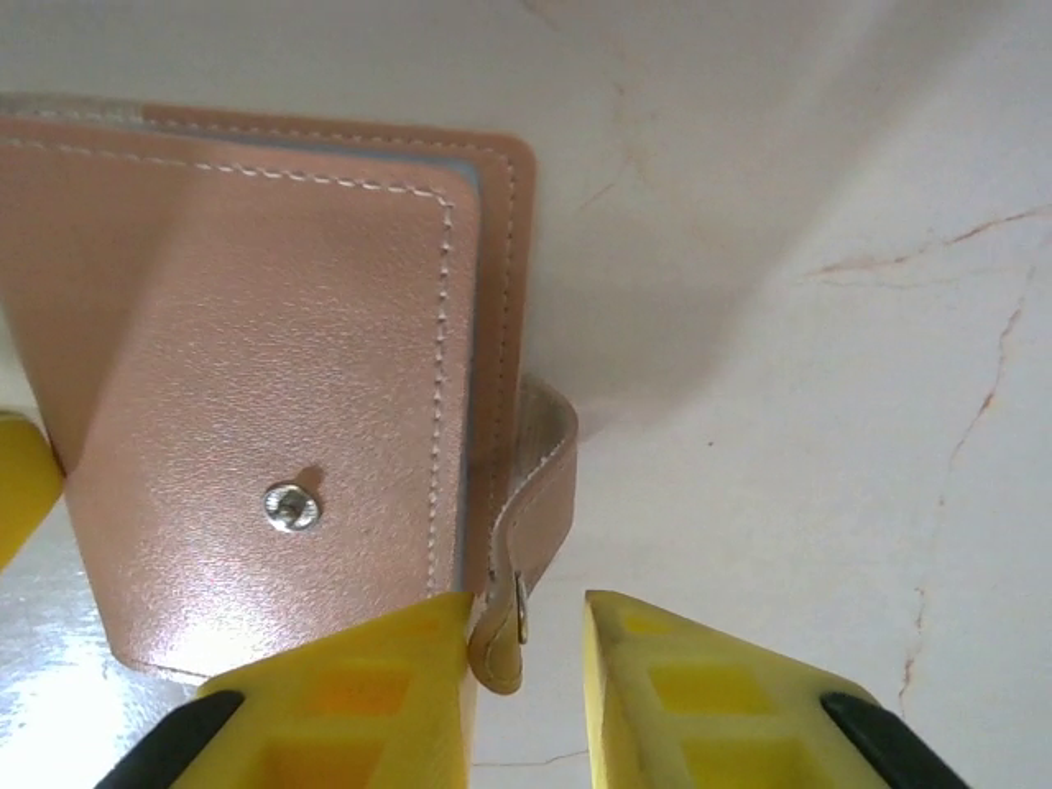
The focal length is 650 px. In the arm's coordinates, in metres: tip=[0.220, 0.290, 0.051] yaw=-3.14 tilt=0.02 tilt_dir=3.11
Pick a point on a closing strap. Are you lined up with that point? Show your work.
Closing strap: pixel (523, 526)
Where the gripper would land: (532, 625)
Offset right in the picture ≈ -0.001 m
Offset up in the picture ≈ 0.006 m
Picture right, in the arm's axes = (cos(yaw), sin(yaw)) = (cos(-3.14), sin(-3.14)) = (-1.000, -0.002)
Picture up, in the arm's axes = (-sin(yaw), cos(yaw)) = (0.002, -1.000)
Move = offset right · picture right + offset up · picture up = -0.001 · (-1.000, -0.002) + 0.006 · (0.002, -1.000) = (0.001, -0.006) m
New position = tip + move = (0.220, 0.290) + (0.001, -0.006) = (0.221, 0.284) m
Length of the move = √(0.001² + (-0.006)²) = 0.006 m
Lined up (within 0.02 m)? 0.006 < 0.02, so yes
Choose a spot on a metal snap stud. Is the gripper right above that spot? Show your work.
Metal snap stud: pixel (291, 508)
Where the gripper would land: (532, 625)
Offset right in the picture ≈ -0.041 m
Offset up in the picture ≈ 0.004 m
Picture right, in the arm's axes = (cos(yaw), sin(yaw)) = (cos(-3.14), sin(-3.14)) = (-1.000, -0.002)
Picture up, in the arm's axes = (-sin(yaw), cos(yaw)) = (0.002, -1.000)
Move = offset right · picture right + offset up · picture up = -0.041 · (-1.000, -0.002) + 0.004 · (0.002, -1.000) = (0.041, -0.004) m
New position = tip + move = (0.220, 0.290) + (0.041, -0.004) = (0.261, 0.286) m
Length of the move = √(0.041² + (-0.004)²) = 0.041 m
Lined up (within 0.02 m)? 0.041 ≥ 0.02, so no
